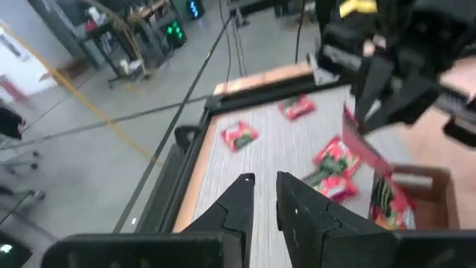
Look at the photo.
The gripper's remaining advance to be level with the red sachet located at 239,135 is 41.2cm.
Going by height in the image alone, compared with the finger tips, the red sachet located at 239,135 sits higher.
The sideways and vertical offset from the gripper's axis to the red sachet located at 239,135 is 1.4cm to the left and 12.6cm down.
